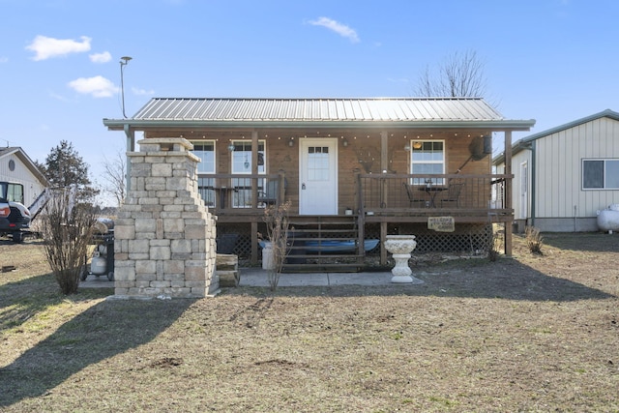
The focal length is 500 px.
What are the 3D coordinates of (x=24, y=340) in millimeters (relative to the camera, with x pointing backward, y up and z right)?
(-5328, -1441, -3054)

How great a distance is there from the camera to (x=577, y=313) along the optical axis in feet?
19.8

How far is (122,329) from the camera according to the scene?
5.64m

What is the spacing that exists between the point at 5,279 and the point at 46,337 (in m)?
5.09

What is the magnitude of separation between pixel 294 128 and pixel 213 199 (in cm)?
287

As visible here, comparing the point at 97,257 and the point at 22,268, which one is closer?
the point at 97,257

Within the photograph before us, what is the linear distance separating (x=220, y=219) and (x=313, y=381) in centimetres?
728

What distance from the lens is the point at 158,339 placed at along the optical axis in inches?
206

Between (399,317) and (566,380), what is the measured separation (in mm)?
2304

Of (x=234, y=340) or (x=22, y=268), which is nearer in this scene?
(x=234, y=340)

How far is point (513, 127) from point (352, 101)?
473 centimetres

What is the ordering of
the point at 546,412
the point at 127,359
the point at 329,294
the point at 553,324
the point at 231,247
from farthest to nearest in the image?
the point at 231,247 → the point at 329,294 → the point at 553,324 → the point at 127,359 → the point at 546,412

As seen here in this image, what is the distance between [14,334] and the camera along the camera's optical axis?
5.59 m

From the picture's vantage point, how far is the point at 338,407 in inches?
133

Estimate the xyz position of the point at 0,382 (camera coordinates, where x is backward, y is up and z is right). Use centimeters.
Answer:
(-401, -142, -249)

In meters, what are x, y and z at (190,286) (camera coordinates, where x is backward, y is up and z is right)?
(-7.07, -1.14, -1.70)

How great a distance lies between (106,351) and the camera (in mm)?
4859

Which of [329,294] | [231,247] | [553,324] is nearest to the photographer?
[553,324]

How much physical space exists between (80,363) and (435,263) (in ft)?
25.9

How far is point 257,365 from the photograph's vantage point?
435 cm

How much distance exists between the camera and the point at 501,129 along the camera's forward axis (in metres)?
11.0

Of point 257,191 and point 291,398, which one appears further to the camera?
point 257,191

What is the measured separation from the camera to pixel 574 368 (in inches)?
161
